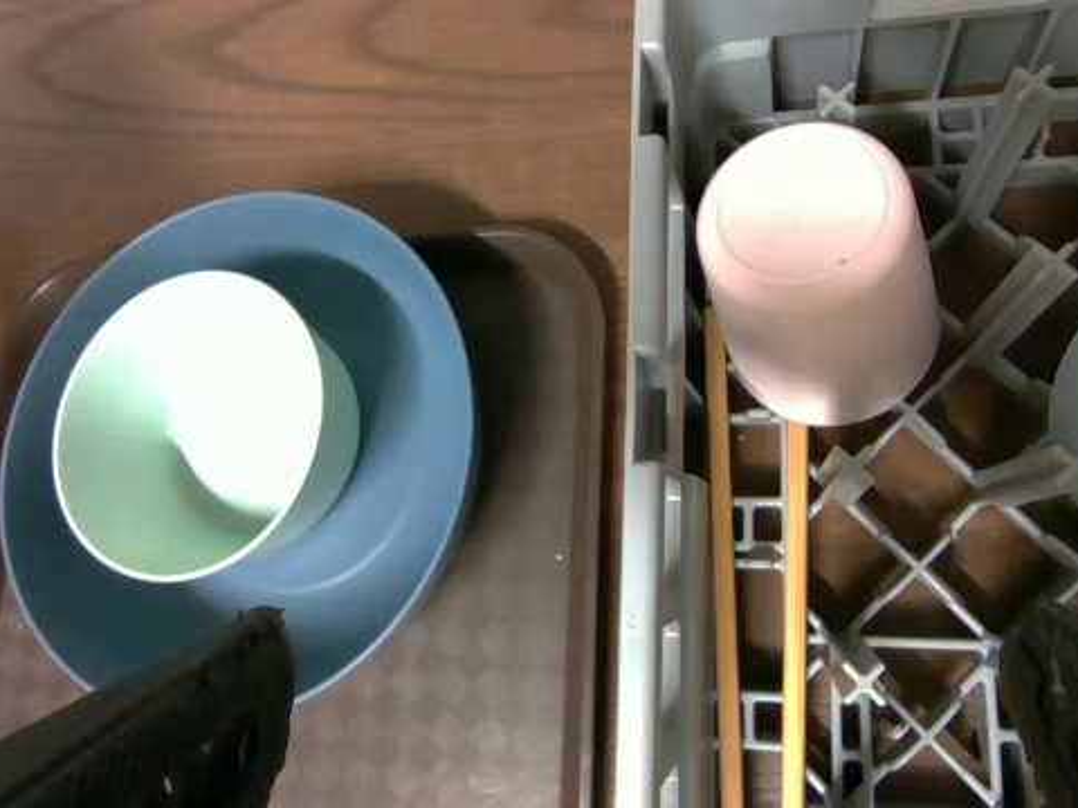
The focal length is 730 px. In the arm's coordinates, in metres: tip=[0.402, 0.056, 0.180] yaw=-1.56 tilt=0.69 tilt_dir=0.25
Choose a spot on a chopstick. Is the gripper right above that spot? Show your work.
Chopstick: at (717, 373)
Going straight down, the gripper lands at: (732, 614)
Gap right in the image ~ -0.003 m
Gap up in the image ~ 0.086 m
Image right, in the arm's axes = (cos(yaw), sin(yaw)) = (cos(-1.56), sin(-1.56)) = (0.011, -1.000)
Image up, in the arm's axes = (-sin(yaw), cos(yaw)) = (1.000, 0.011)
Move = gap right * image right + gap up * image up = -0.003 * (0.011, -1.000) + 0.086 * (1.000, 0.011) = (0.086, 0.004) m
Goal = tip + move = (0.402, 0.056) + (0.086, 0.004) = (0.488, 0.060) m
Length of the move = sqrt(0.086**2 + 0.004**2) = 0.086 m
Lined up (within 0.02 m)? 0.086 >= 0.02, so no
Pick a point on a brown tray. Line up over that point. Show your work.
Brown tray: at (452, 726)
Going straight down, the gripper lands at: (732, 614)
Gap right in the image ~ -0.111 m
Gap up in the image ~ -0.045 m
Image right, in the arm's axes = (cos(yaw), sin(yaw)) = (cos(-1.56), sin(-1.56)) = (0.011, -1.000)
Image up, in the arm's axes = (-sin(yaw), cos(yaw)) = (1.000, 0.011)
Move = gap right * image right + gap up * image up = -0.111 * (0.011, -1.000) + (-0.045) * (1.000, 0.011) = (-0.046, 0.111) m
Goal = tip + move = (0.402, 0.056) + (-0.046, 0.111) = (0.356, 0.167) m
Length of the move = sqrt((-0.046)**2 + 0.111**2) = 0.120 m
Lined up to begin with (within 0.02 m)? 0.120 >= 0.02, so no
